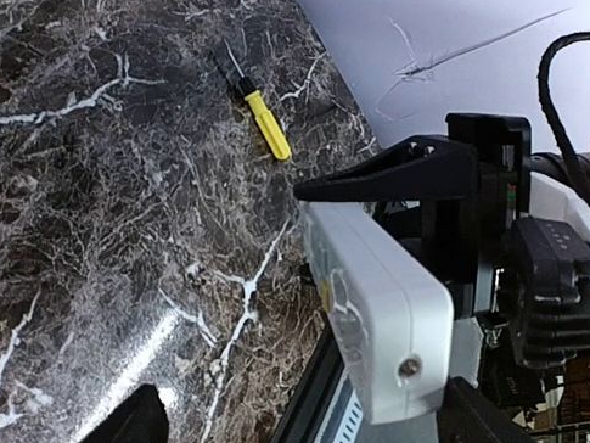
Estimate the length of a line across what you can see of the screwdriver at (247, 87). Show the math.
Real size ≈ 14.4 cm
Endpoints: (226, 47), (286, 159)
Size in pixels = √((286 - 226)² + (159 - 47)²) = 127 px
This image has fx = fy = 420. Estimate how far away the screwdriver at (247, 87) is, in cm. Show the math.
Distance from the camera = focal length · real size / size in pixels = 420 · 14.4 / 127 = 47.6 cm
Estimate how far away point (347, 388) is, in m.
0.447
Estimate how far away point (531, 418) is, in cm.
323.2
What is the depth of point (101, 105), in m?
0.306
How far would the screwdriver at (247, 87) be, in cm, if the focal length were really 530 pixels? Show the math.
Distance from the camera = focal length · real size / size in pixels = 530 · 14.4 / 127 = 60.1 cm
